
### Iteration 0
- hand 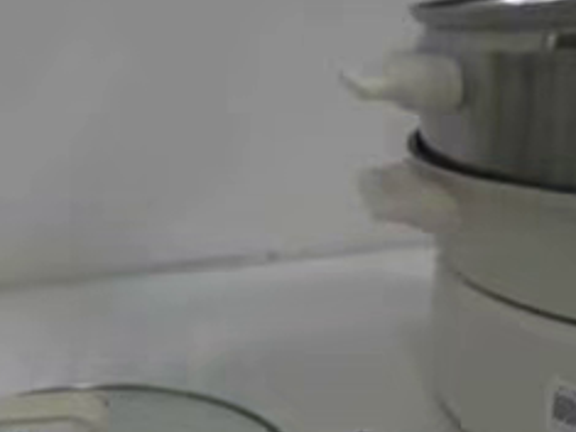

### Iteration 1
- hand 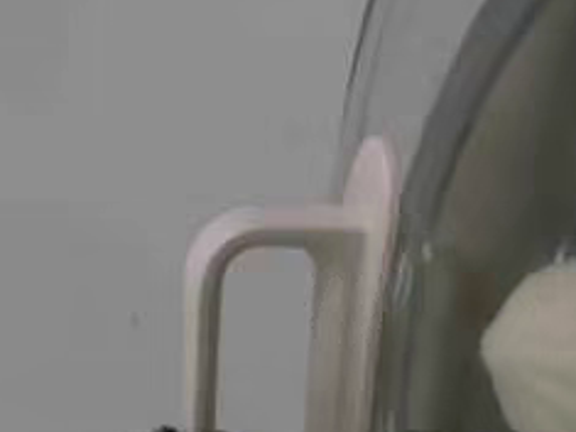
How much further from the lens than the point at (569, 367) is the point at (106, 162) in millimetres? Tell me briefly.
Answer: by 205 mm
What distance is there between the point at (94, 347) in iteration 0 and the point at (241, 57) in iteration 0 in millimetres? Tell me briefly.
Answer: roughly 281 mm
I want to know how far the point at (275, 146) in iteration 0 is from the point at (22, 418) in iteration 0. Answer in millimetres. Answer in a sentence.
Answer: It's about 423 mm.
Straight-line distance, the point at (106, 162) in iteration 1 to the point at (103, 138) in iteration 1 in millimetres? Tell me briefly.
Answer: Straight line: 15 mm.
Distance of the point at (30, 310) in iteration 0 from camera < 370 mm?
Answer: No
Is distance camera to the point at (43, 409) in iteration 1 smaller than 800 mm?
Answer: Yes
